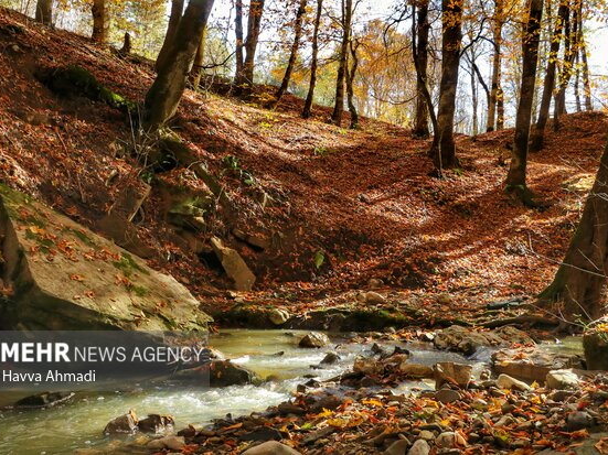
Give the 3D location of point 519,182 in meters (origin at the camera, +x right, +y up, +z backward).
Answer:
(6.94, 1.46, -16.79)

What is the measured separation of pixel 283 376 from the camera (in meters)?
6.51

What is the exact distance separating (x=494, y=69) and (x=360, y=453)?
939 inches

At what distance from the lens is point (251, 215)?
11.9m

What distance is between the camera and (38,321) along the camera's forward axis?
5.99 meters

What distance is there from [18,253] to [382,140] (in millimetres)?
16789

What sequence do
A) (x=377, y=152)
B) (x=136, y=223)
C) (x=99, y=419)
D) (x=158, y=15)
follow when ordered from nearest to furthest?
(x=99, y=419), (x=136, y=223), (x=377, y=152), (x=158, y=15)

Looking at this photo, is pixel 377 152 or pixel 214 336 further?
pixel 377 152

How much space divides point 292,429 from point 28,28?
12.4 metres

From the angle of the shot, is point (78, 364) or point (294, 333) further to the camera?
point (294, 333)

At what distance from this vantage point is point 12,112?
31.9ft

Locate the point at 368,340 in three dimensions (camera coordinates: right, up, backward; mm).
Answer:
(1041, -1847, -8479)

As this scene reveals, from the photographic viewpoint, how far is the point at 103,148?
10819 mm

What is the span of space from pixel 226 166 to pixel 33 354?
730 centimetres

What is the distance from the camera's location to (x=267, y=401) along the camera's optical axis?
5.56 meters

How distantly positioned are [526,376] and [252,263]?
649 cm

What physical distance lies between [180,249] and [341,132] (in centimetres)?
1191

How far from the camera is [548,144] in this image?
2246 cm

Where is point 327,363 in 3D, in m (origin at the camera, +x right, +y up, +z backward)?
(0.31, -1.84, -7.07)

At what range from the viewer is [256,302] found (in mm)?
10021

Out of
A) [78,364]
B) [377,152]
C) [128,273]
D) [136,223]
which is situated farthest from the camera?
[377,152]

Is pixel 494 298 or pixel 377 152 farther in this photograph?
pixel 377 152

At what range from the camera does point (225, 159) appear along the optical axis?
12753 millimetres
